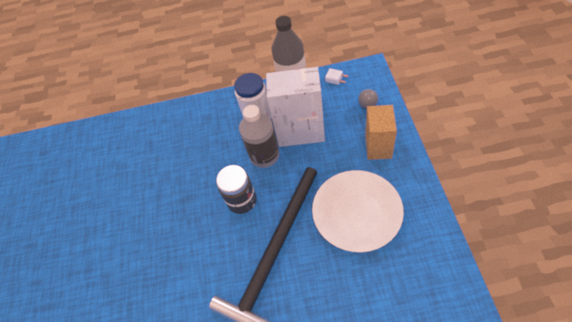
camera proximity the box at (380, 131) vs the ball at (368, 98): the box
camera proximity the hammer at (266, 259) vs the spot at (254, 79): the hammer at (266, 259)
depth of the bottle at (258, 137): 773 mm
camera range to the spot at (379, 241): 726 mm
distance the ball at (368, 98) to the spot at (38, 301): 759 mm
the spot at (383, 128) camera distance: 760 mm
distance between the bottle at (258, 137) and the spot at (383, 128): 235 mm
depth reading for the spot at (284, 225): 756 mm
